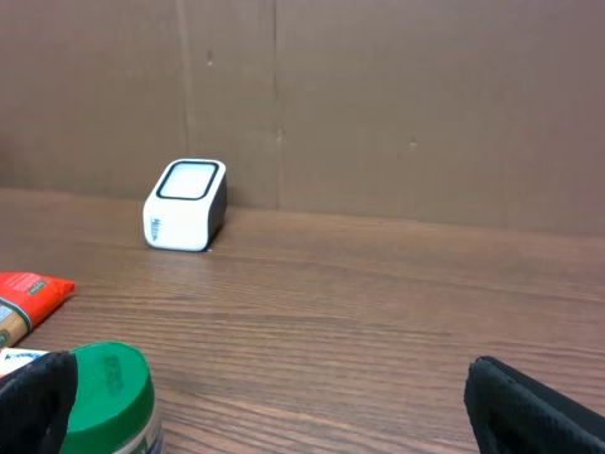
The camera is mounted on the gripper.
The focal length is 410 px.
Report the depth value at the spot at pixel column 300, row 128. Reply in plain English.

Roughly 59.5 cm from the viewpoint.

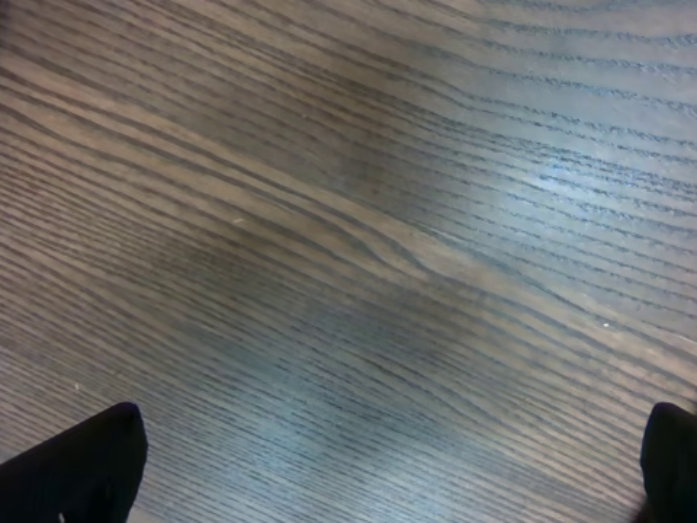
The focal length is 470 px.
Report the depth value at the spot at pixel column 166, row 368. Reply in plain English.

Roughly 20.1 cm from the viewpoint.

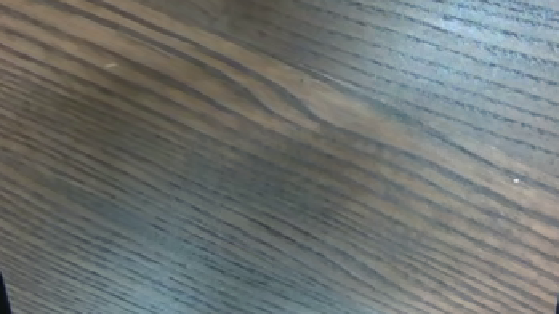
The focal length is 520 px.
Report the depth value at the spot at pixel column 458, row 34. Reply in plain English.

Roughly 17.0 cm from the viewpoint.

